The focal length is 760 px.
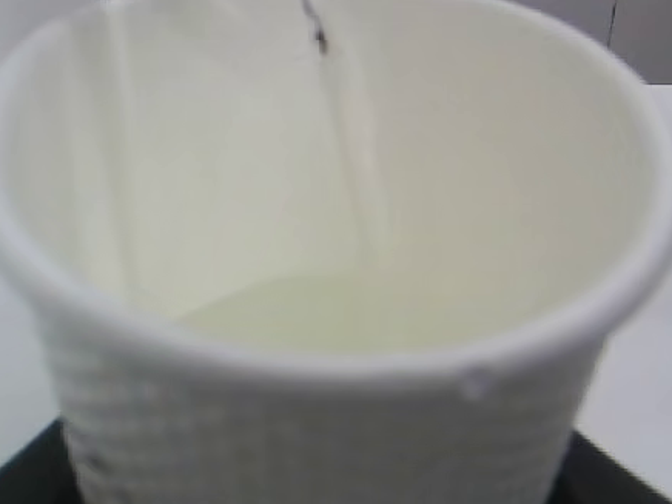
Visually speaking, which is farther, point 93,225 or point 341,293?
point 341,293

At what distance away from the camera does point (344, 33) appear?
11.9cm

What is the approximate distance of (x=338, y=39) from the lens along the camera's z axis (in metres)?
0.120

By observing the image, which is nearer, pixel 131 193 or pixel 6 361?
pixel 131 193

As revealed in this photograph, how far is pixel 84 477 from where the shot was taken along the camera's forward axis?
8.9cm

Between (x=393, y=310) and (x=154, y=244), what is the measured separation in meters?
0.045

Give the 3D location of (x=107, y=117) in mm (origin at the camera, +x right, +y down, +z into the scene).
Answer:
(-33, -19, 107)

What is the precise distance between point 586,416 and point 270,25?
0.849 ft

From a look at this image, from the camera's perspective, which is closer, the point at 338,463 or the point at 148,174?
the point at 338,463

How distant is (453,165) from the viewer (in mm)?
120

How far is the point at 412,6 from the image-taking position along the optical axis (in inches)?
4.49

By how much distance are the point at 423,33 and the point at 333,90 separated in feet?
0.056

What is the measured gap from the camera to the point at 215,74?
4.63 inches

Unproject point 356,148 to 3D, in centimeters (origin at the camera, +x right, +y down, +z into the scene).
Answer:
(0.3, -1.7, 12.8)

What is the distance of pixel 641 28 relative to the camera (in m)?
1.892

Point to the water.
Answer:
[346, 139]

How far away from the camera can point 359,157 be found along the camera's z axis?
0.128 metres
